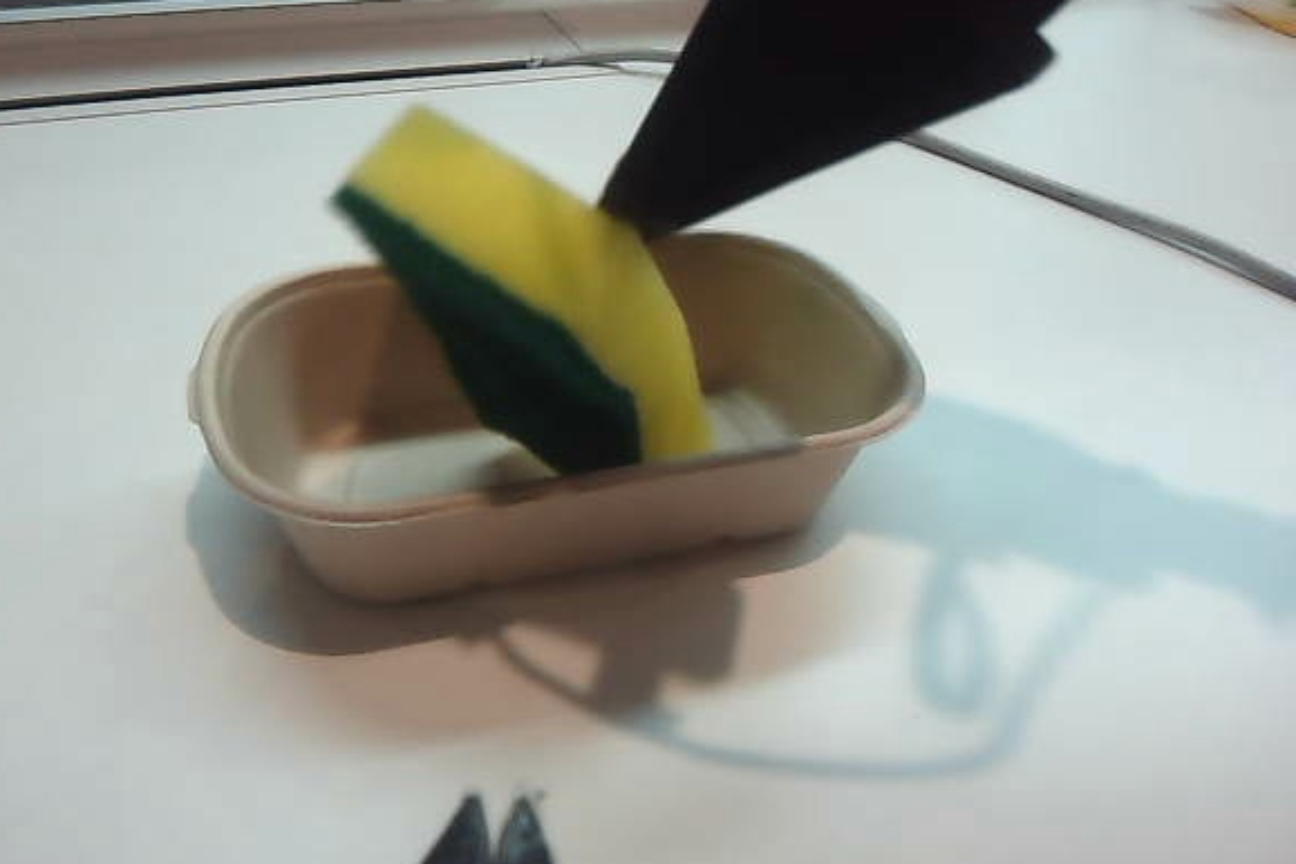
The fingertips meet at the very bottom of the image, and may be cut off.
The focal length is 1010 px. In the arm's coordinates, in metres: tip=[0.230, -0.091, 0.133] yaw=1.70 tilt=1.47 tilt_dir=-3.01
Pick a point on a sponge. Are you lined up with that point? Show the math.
Sponge: pixel (538, 287)
Spot straight below the gripper: below the picture
Error right in the picture ≈ -0.004 m
Error up in the picture ≈ 0.130 m
Picture right, in the arm's axes = (cos(yaw), sin(yaw)) = (cos(1.70), sin(1.70)) = (-0.129, 0.992)
Picture up, in the arm's axes = (-sin(yaw), cos(yaw)) = (-0.992, -0.129)
Move = error right * picture right + error up * picture up = -0.004 * (-0.129, 0.992) + 0.130 * (-0.992, -0.129) = (-0.128, -0.021) m
Goal = tip + move = (0.230, -0.091) + (-0.128, -0.021) = (0.102, -0.112) m
Distance to move = sqrt((-0.128)^2 + (-0.021)^2) = 0.130 m
Lined up (within 0.02 m)? 0.130 >= 0.02, so no
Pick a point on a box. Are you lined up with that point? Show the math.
Box: pixel (538, 533)
Spot straight below the gripper: below the picture
Error right in the picture ≈ -0.004 m
Error up in the picture ≈ 0.131 m
Picture right, in the arm's axes = (cos(yaw), sin(yaw)) = (cos(1.70), sin(1.70)) = (-0.129, 0.992)
Picture up, in the arm's axes = (-sin(yaw), cos(yaw)) = (-0.992, -0.129)
Move = error right * picture right + error up * picture up = -0.004 * (-0.129, 0.992) + 0.131 * (-0.992, -0.129) = (-0.129, -0.021) m
Goal = tip + move = (0.230, -0.091) + (-0.129, -0.021) = (0.101, -0.112) m
Distance to move = sqrt((-0.129)^2 + (-0.021)^2) = 0.131 m
Lined up (within 0.02 m)? 0.131 >= 0.02, so no
